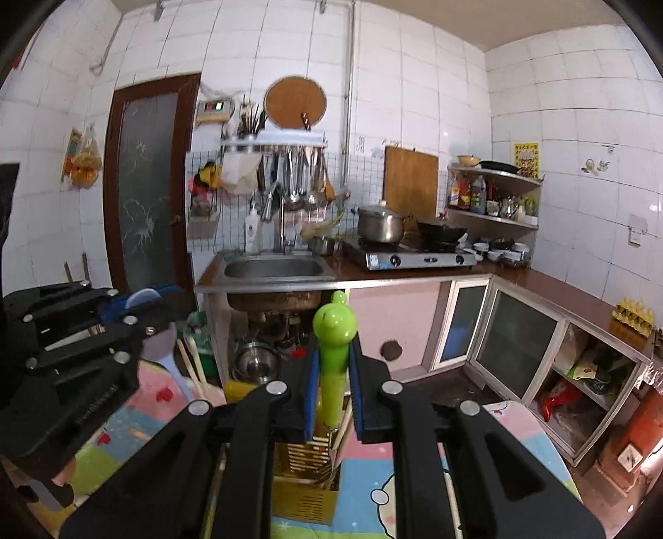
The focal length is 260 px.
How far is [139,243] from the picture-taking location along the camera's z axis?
127.6 cm

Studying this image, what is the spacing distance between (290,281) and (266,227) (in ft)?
1.90

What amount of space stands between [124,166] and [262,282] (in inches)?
49.35

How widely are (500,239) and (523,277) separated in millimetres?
565

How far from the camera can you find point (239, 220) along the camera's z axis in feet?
4.59

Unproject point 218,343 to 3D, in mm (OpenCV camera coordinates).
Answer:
(-500, 314, 1019)

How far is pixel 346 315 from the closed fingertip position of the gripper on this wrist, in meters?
0.03

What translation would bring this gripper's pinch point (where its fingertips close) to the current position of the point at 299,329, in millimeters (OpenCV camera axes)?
(-198, 304, 1364)

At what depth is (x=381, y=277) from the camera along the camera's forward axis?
3.637 feet

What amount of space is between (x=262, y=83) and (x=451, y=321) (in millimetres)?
1773

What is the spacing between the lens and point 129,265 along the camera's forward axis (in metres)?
1.29

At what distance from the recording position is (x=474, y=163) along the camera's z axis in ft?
4.87

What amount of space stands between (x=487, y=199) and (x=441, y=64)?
1.16 meters

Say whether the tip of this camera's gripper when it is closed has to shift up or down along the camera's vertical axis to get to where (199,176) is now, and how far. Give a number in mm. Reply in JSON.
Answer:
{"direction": "up", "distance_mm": 516}

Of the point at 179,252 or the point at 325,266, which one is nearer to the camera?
the point at 325,266

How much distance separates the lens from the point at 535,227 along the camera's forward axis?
1.39 metres

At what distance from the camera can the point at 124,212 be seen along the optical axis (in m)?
1.18

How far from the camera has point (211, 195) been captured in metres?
1.25

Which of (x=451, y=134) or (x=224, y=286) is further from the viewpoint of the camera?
(x=451, y=134)

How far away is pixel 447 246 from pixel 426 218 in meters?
0.23

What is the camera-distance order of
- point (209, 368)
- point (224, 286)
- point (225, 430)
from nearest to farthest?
point (225, 430) → point (224, 286) → point (209, 368)

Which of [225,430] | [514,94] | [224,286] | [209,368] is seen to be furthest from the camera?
[514,94]

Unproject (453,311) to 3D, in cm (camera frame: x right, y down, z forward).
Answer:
(66.7, 21.9, 128.4)

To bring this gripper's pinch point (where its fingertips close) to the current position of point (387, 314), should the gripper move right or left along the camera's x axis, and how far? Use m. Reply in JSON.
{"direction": "right", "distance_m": 0.273}

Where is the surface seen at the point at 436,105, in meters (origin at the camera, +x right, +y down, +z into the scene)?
(0.777, -1.235, 1.489)

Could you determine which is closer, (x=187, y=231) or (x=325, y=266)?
(x=325, y=266)

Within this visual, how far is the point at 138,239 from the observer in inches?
49.94
